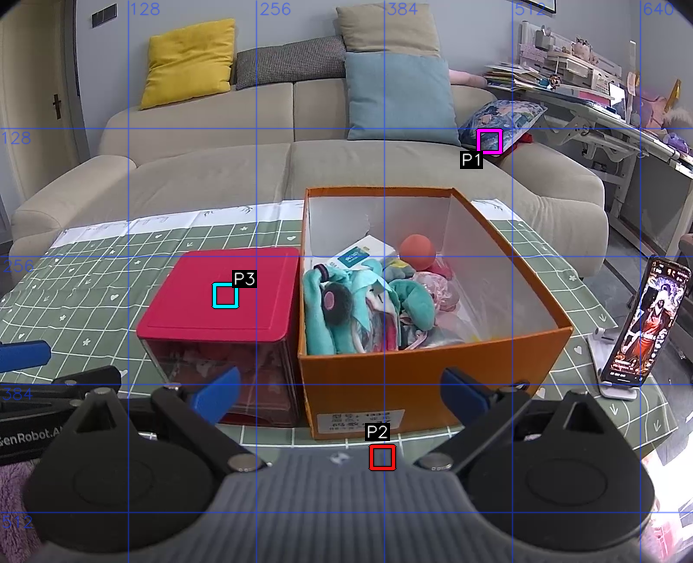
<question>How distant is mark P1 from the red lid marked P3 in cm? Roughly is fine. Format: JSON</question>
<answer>{"result_cm": 111}</answer>
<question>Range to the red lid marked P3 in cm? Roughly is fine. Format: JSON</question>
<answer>{"result_cm": 23}</answer>
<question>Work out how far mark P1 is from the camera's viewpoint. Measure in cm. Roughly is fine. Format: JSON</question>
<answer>{"result_cm": 98}</answer>
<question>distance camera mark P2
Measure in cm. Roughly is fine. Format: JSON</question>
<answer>{"result_cm": 6}</answer>
